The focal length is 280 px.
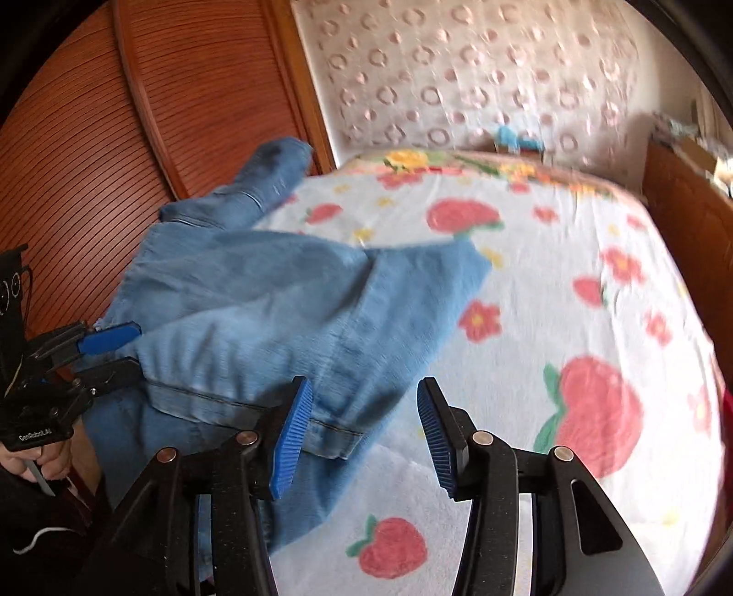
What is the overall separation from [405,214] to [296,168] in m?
0.227

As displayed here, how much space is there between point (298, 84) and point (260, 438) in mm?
1433

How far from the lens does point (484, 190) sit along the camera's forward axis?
0.387 m

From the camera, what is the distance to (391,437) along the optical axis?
17.6 centimetres

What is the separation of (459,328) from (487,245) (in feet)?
0.429

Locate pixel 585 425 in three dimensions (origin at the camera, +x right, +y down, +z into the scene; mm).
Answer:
(154, 72, 148)

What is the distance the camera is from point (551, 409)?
6.44 inches

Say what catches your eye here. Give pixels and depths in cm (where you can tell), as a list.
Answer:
- strawberry-print white bedsheet (573, 284): 23.2 cm
- ribbed brown wooden wardrobe (92, 151)

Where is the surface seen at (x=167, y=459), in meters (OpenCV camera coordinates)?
(-0.057, 0.041, 0.065)

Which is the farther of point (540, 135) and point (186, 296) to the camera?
point (540, 135)

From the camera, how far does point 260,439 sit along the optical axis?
7.9cm

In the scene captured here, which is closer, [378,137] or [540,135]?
[540,135]

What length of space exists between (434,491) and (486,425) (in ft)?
0.183

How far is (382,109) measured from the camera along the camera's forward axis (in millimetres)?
1653

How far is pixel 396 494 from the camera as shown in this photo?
15.0cm

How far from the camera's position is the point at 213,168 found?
81.5 centimetres

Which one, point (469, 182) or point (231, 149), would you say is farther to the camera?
point (231, 149)

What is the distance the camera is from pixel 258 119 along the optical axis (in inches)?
35.30
